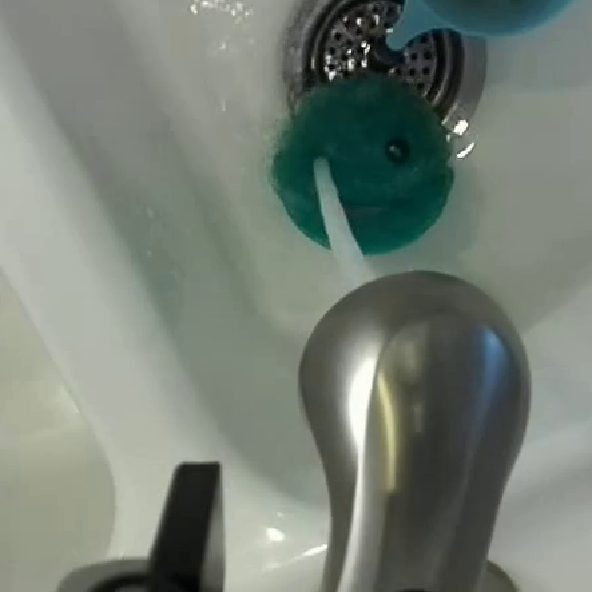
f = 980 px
- Please report the distance between the lens and the round green sponge. Round it.
- 54 centimetres
- Would you mind estimating how wide the round green sponge is? Round it.
- 10 centimetres
